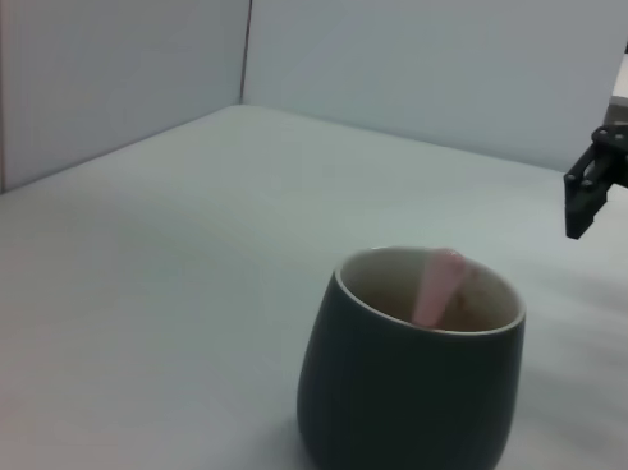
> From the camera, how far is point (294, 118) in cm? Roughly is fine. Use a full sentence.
The range from the camera to point (294, 118) is 90 centimetres.
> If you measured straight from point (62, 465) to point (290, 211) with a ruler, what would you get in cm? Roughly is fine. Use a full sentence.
Taking depth into account, point (62, 465) and point (290, 211) are 34 centimetres apart.
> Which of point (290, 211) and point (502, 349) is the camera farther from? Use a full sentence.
Between point (290, 211) and point (502, 349), the object deeper in the scene is point (290, 211).
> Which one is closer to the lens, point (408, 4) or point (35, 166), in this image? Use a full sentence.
Of the two, point (408, 4) and point (35, 166), the one nearest the camera is point (35, 166).
